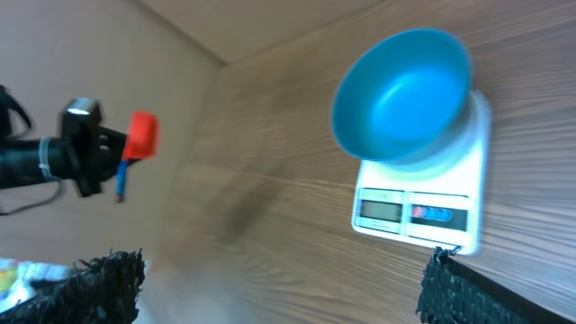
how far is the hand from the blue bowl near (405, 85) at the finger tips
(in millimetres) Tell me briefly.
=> Around 366 mm to the blue bowl.
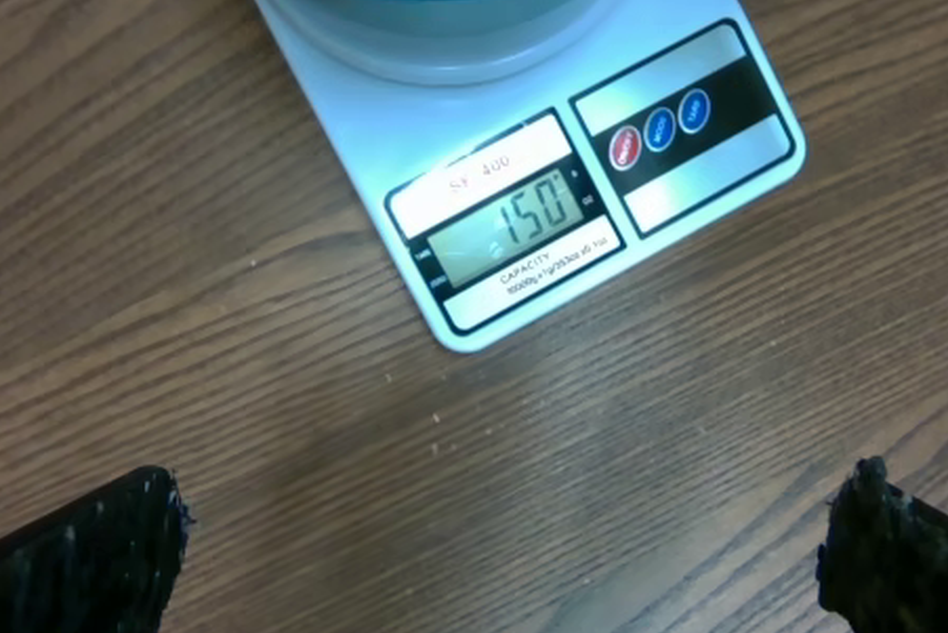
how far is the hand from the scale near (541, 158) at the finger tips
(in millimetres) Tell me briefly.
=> Around 159 mm to the scale.
